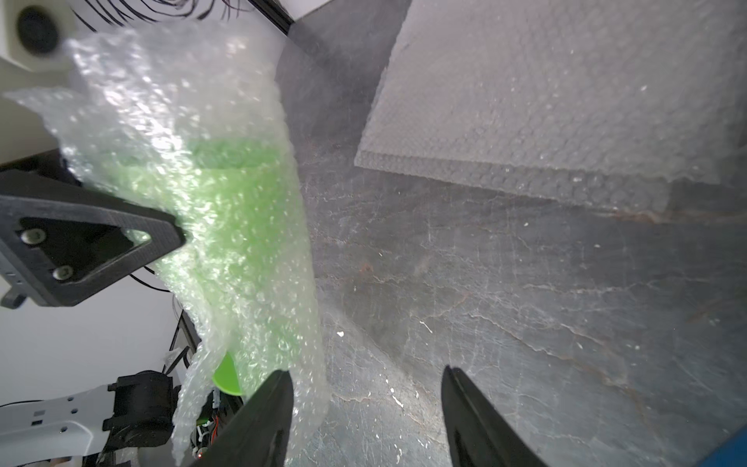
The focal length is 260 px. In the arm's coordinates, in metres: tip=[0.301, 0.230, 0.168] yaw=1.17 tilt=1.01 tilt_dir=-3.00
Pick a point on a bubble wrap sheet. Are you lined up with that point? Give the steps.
Bubble wrap sheet: pixel (574, 101)
Spot straight below the gripper: (493, 357)
Error right in the image ≈ 0.091 m
Error up in the image ≈ 0.180 m
Image right, in the arm's axes = (cos(yaw), sin(yaw)) = (cos(1.17), sin(1.17)) = (0.390, 0.921)
Image up, in the arm's axes = (-sin(yaw), cos(yaw)) = (-0.921, 0.390)
Move = error right × image right + error up × image up = 0.091 × (0.390, 0.921) + 0.180 × (-0.921, 0.390) = (-0.130, 0.154) m
Target = tip + move = (0.301, 0.230) + (-0.130, 0.154) = (0.171, 0.384) m
Length of the move = √((-0.130)² + 0.154²) = 0.202 m
Lined up (within 0.02 m)? 0.202 ≥ 0.02, so no
